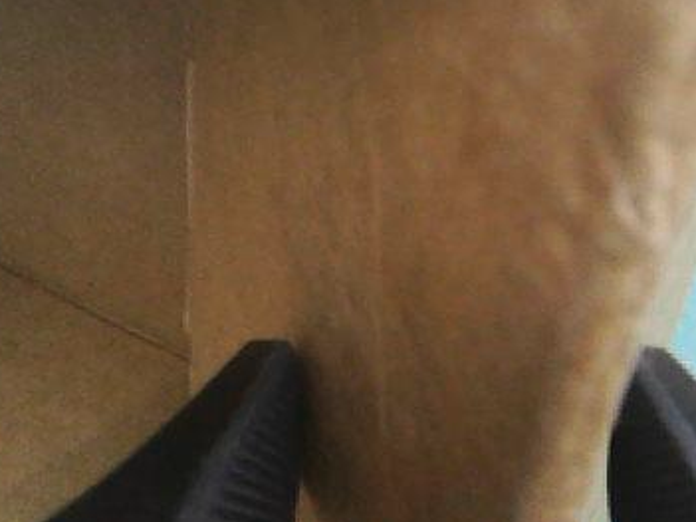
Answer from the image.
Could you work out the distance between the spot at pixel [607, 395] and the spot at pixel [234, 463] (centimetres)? 3.6 centimetres
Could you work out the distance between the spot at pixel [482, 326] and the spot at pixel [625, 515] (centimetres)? 3.5 centimetres
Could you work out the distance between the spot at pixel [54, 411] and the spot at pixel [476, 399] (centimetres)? 16.7 centimetres
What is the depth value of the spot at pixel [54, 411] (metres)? 0.244 metres
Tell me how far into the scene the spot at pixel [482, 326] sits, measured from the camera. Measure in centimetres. 9.3 centimetres
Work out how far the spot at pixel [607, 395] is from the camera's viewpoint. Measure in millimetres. 95 millimetres
